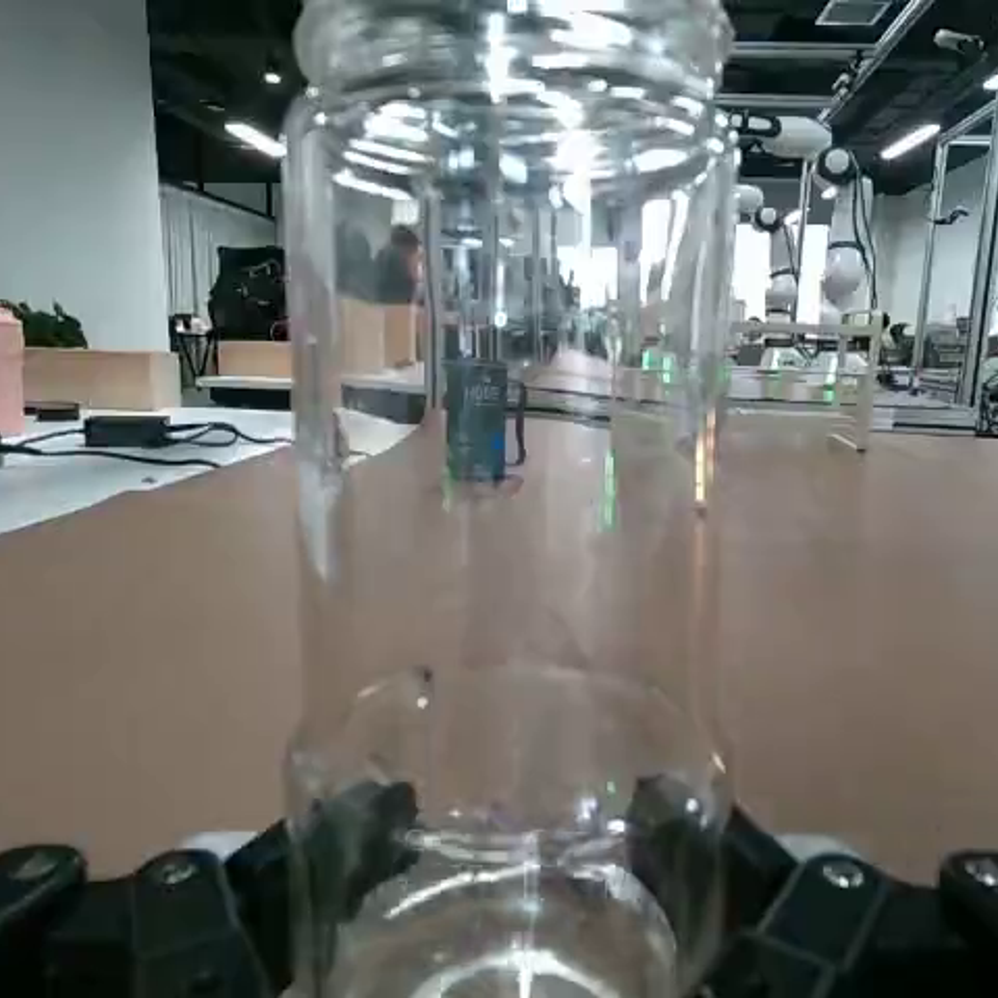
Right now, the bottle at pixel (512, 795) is seven centimetres from the gripper tips.
